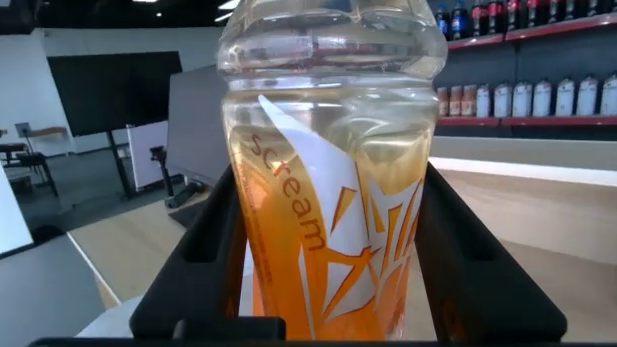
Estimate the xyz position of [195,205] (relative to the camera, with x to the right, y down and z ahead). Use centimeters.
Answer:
(-31.3, 8.9, 89.9)

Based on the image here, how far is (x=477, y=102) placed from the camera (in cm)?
176.6

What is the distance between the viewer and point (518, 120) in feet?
5.518

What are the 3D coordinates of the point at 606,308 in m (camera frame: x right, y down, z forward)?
(0.334, 0.152, 0.367)

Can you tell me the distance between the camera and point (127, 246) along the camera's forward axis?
0.713m

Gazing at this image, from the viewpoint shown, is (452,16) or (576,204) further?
(452,16)

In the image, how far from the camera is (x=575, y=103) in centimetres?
155.3

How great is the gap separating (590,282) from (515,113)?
1.543m

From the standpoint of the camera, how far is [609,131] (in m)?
1.569

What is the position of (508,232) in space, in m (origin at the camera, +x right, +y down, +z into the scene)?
(0.316, 0.094, 0.516)

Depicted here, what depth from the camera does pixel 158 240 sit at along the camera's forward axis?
2.388ft

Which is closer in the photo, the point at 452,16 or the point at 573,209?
the point at 573,209

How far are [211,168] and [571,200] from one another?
635 mm

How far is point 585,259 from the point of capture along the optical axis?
0.449m

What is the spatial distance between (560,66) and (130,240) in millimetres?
2044

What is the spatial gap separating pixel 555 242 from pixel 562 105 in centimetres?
144.9

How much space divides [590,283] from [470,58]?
1791 mm

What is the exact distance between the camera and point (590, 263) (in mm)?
441

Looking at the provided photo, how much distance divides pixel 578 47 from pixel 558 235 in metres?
1.627

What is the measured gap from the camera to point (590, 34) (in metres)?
1.542
